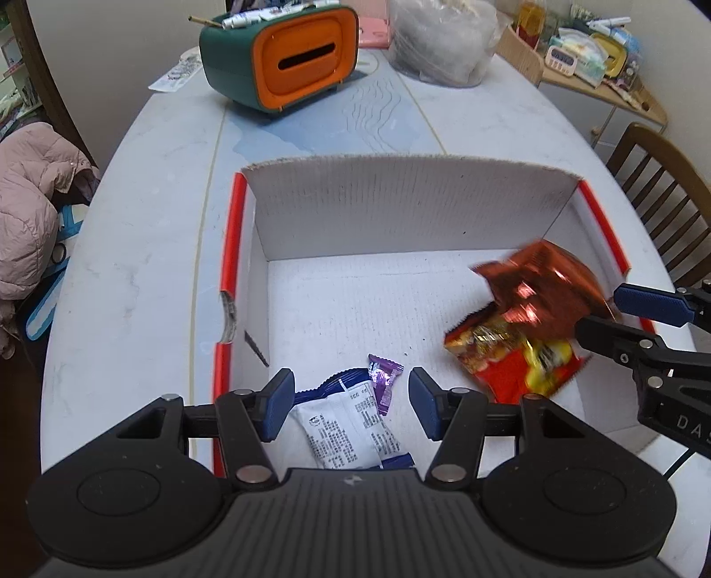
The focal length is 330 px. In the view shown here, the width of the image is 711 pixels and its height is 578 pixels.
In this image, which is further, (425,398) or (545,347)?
(545,347)

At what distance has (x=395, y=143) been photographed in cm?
38.3

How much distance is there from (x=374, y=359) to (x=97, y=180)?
0.967 m

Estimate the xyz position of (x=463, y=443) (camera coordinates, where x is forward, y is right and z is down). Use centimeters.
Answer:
(7.1, 2.7, 3.5)

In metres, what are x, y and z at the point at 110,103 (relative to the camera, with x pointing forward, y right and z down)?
(0.679, -0.729, -0.582)

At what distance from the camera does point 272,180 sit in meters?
0.215

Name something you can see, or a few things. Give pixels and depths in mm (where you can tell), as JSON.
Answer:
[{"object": "pink jacket", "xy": [30, 200]}, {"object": "shiny copper-red foil packet", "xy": [542, 285], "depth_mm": 172}, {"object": "green-orange tissue holder", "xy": [283, 58], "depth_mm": 330}, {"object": "clear plastic bag", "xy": [444, 39]}, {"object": "wooden chair", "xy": [667, 195]}, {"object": "red-yellow snack bag", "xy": [515, 356], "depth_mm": 201}]

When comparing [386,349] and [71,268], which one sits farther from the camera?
[71,268]

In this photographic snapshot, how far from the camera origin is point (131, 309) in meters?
0.267

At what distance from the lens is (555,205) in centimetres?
25.2

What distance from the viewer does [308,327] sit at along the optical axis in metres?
0.266

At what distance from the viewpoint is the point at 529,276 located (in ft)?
0.584

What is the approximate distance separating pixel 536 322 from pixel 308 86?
0.415 m

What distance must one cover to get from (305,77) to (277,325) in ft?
1.115

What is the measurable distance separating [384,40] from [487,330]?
26.14 inches

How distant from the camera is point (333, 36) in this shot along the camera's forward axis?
0.354 meters

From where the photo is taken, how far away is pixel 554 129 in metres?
0.443

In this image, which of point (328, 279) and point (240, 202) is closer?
point (240, 202)
